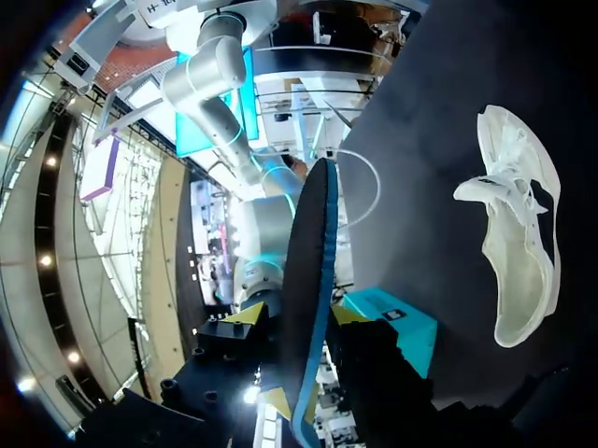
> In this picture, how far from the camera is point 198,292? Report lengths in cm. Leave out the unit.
588.8
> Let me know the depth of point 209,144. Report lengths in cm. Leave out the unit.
118.5
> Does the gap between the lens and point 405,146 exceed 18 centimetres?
Yes.
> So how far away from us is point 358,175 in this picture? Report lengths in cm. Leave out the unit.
75.6
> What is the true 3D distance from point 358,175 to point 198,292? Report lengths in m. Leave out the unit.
6.705
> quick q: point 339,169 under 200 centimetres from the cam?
Yes.
